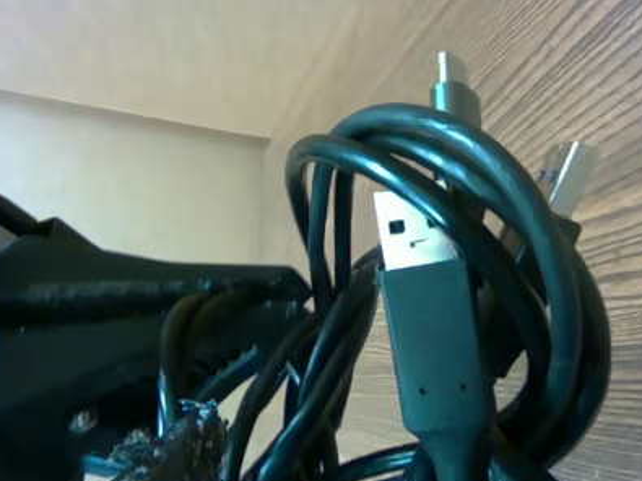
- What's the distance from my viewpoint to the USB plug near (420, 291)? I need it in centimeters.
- 8.7 cm
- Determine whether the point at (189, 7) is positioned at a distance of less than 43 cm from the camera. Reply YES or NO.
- NO
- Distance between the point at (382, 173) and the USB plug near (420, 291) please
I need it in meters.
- 0.021 m
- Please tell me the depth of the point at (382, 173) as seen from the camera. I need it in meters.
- 0.091 m
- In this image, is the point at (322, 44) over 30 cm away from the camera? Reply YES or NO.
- YES
